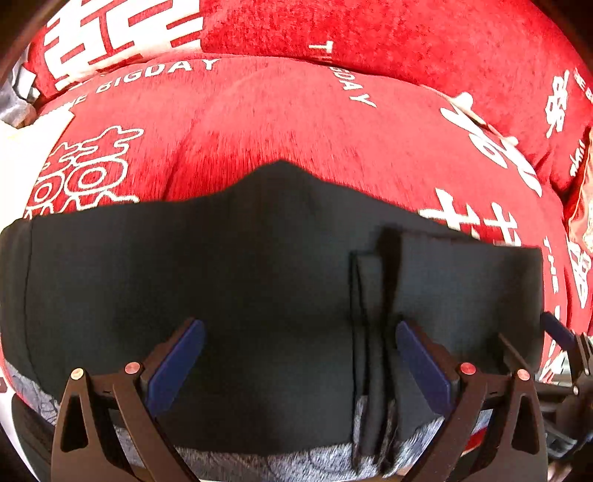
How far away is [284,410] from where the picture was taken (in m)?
0.11

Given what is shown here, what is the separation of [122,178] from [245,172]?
0.12 metres

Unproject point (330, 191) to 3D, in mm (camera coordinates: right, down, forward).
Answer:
(19, -36, 130)

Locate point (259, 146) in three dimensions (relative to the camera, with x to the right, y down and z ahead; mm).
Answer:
(-33, -92, 180)

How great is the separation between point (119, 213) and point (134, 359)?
0.09 metres

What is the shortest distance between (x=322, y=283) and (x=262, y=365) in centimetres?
5.6

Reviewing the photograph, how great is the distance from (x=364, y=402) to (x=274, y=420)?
5.3 centimetres

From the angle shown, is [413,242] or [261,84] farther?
[261,84]

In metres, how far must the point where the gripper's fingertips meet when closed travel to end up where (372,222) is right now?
0.07

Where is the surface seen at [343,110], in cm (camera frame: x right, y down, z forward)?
(5.0, -15.8, 21.4)

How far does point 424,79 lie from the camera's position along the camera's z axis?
24.8cm

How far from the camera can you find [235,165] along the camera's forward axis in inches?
6.79

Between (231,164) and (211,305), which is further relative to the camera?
(231,164)

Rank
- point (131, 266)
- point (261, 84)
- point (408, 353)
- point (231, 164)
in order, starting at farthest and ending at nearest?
point (261, 84) → point (231, 164) → point (131, 266) → point (408, 353)

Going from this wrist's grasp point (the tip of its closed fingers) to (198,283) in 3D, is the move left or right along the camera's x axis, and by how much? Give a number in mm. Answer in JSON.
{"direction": "left", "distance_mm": 56}

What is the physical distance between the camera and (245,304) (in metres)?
0.12

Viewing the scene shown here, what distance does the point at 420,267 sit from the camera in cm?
11.8

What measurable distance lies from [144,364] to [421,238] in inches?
6.04

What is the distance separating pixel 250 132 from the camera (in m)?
0.19

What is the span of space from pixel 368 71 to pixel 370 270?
0.34 meters

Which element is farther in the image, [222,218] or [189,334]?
[222,218]

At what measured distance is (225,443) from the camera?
95 millimetres

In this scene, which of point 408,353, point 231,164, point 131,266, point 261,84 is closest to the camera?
point 408,353

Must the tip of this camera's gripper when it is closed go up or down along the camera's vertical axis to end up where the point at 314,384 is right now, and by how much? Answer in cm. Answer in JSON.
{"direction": "down", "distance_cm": 3.8}

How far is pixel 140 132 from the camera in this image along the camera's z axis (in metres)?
0.18

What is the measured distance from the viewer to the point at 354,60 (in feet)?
0.81

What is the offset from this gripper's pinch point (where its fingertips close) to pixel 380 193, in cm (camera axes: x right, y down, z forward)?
(6.6, -8.3, 4.0)
